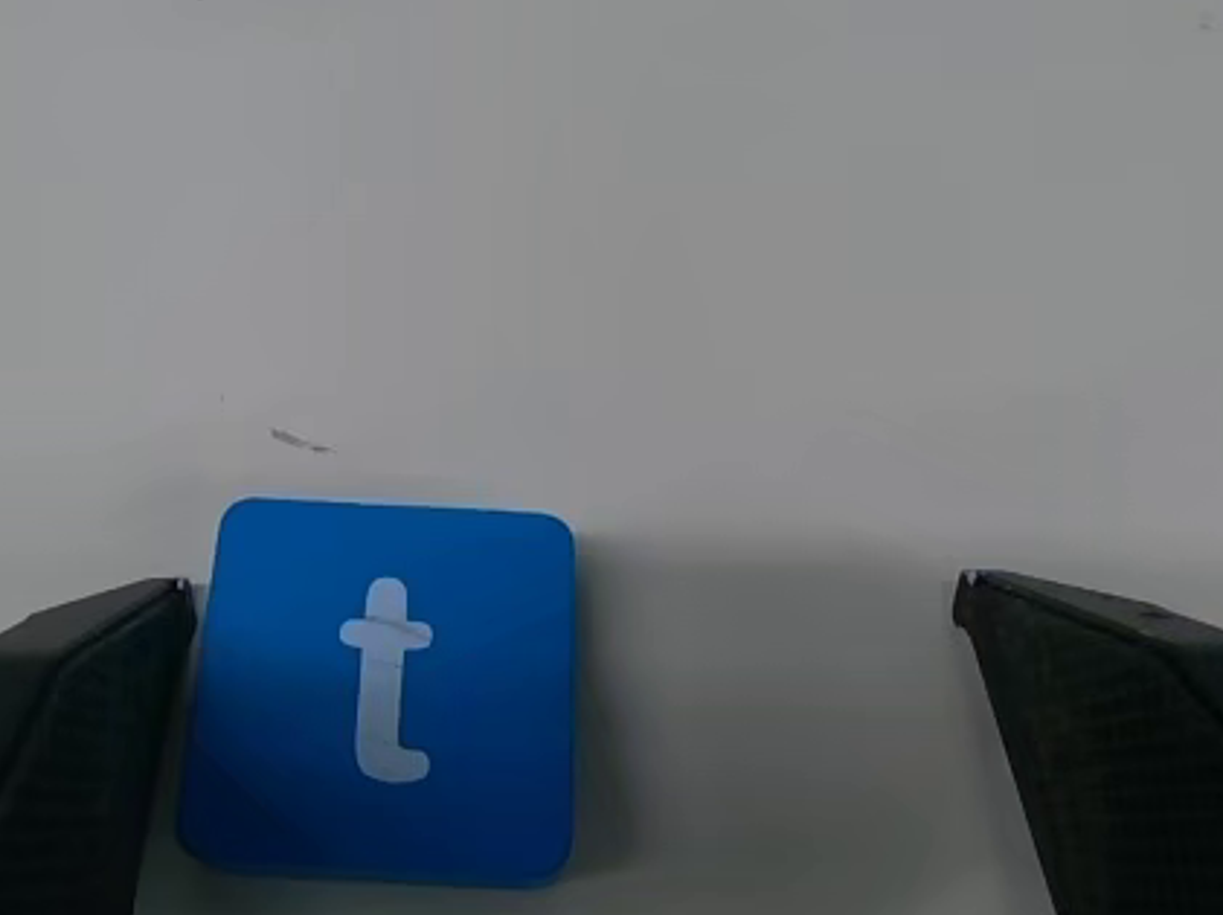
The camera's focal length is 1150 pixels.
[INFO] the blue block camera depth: 3.7 inches
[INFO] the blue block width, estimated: 1.2 inches
